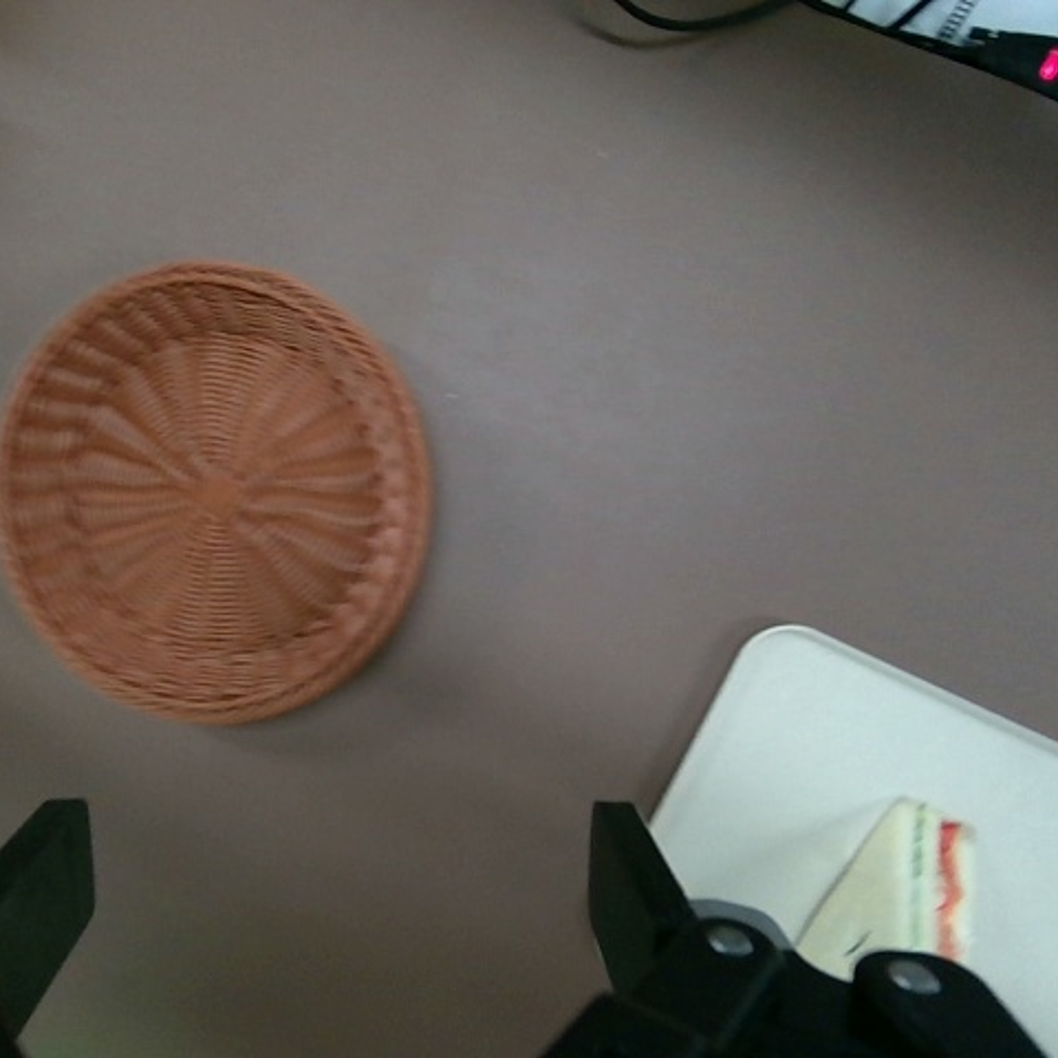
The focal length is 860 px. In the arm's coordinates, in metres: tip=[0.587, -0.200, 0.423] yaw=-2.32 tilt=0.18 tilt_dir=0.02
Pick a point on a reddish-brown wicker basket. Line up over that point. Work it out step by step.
Reddish-brown wicker basket: pixel (210, 488)
Spot straight below the gripper: (468, 592)
Offset right in the image ≈ -0.176 m
Offset up in the image ≈ 0.073 m
Image right, in the arm's axes = (cos(yaw), sin(yaw)) = (cos(-2.32), sin(-2.32)) = (-0.681, -0.732)
Image up, in the arm's axes = (-sin(yaw), cos(yaw)) = (0.732, -0.681)
Move = offset right × image right + offset up × image up = -0.176 × (-0.681, -0.732) + 0.073 × (0.732, -0.681) = (0.173, 0.079) m
New position = tip + move = (0.587, -0.200) + (0.173, 0.079) = (0.760, -0.121) m
Length of the move = √(0.173² + 0.079²) = 0.190 m
Lined up before moving (within 0.02 m)? 0.190 ≥ 0.02, so no
